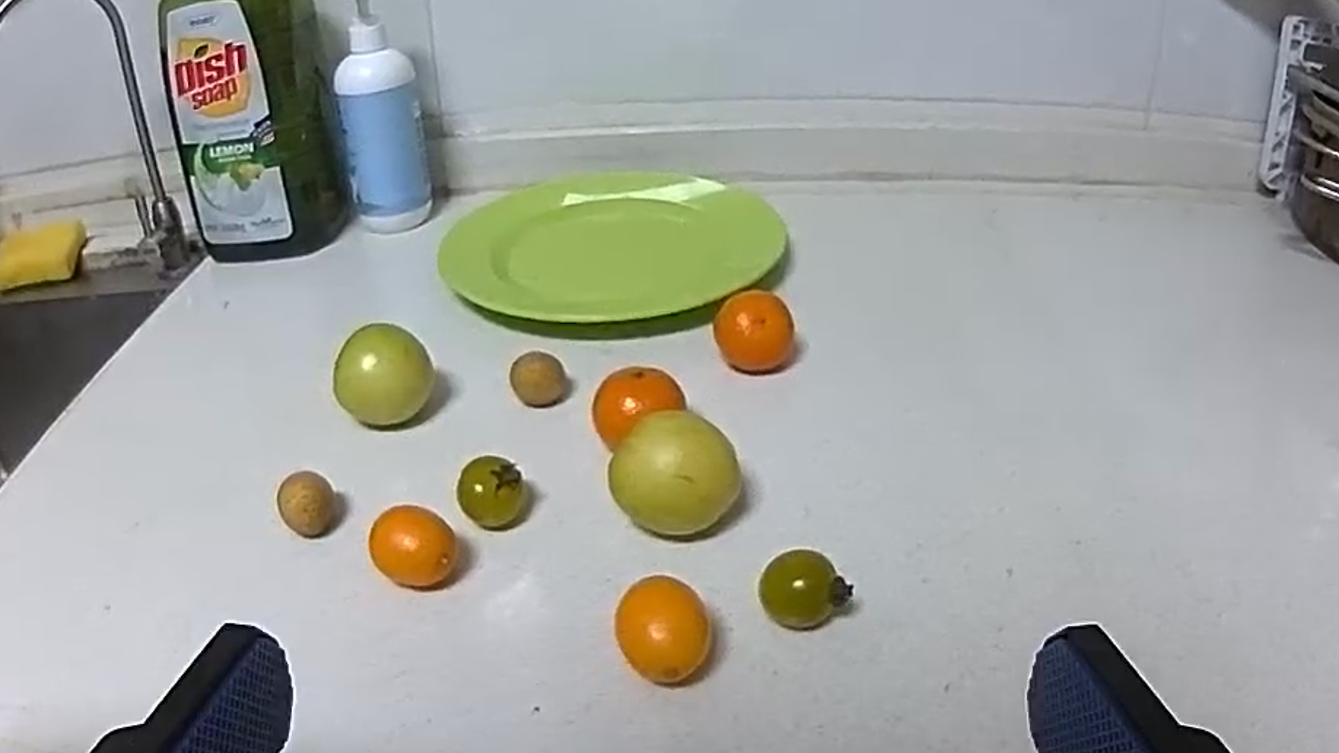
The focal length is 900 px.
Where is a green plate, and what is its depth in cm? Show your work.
Location: (594, 250)
Edge pixels: (437, 261), (785, 236)
Size in pixels = √((785 - 437)² + (261 - 236)²) = 349 px
Real size ≈ 21.9 cm
Distance from the camera = focal length × real size / size in pixels = 900 × 21.9 / 349 = 56.5 cm
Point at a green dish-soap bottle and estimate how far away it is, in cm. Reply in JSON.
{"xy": [247, 79], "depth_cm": 54.7}
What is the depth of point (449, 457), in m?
0.412
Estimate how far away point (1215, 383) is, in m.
0.433
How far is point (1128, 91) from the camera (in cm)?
65.8
